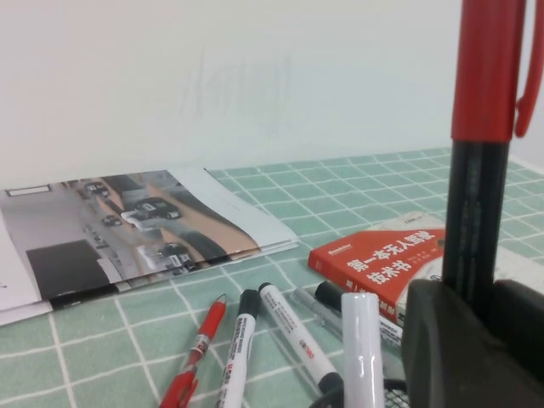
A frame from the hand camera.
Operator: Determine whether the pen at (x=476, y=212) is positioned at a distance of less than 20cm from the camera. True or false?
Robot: true
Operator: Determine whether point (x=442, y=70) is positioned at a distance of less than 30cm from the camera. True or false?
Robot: false
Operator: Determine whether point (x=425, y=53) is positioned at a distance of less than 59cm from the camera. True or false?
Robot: false
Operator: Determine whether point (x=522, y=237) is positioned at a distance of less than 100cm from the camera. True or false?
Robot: true
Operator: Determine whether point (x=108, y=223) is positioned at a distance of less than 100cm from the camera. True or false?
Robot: true
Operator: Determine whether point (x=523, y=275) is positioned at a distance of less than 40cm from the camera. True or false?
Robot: false
